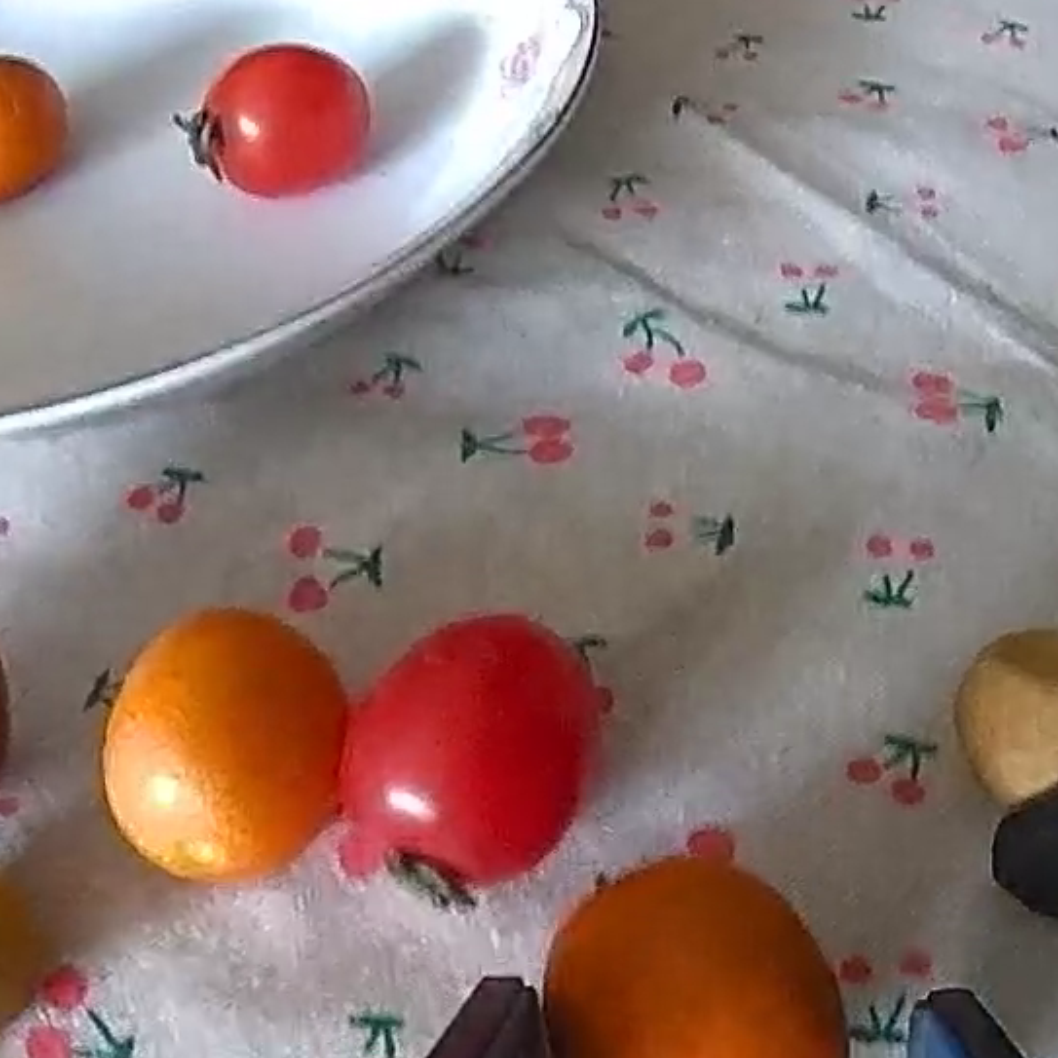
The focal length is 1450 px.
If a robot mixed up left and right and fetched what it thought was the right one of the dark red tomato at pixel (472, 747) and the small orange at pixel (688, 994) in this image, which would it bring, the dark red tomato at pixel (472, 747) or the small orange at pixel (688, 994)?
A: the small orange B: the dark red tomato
B
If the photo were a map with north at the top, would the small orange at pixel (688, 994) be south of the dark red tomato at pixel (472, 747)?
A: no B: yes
B
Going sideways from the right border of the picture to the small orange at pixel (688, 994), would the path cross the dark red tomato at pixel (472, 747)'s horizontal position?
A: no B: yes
A
